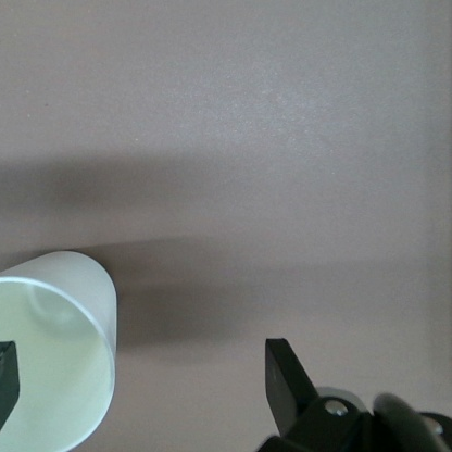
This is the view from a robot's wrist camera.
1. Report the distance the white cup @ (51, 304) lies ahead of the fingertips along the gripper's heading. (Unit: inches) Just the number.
2.9
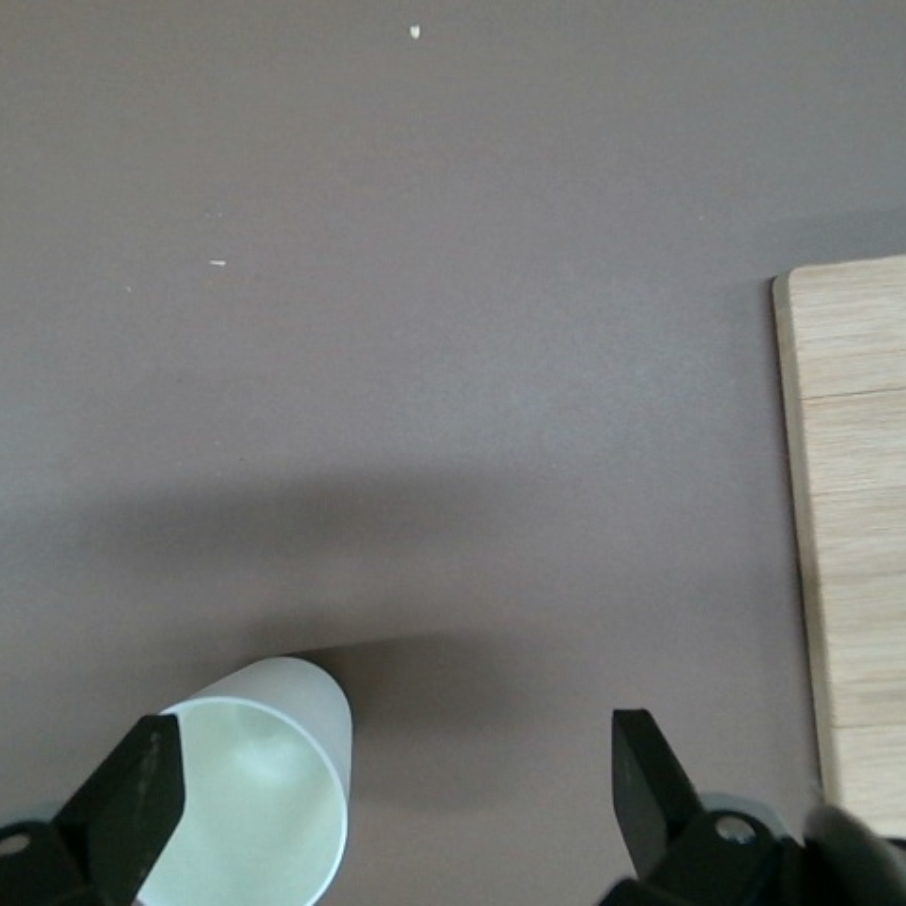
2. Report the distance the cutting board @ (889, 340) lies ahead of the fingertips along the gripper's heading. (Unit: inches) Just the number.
5.2
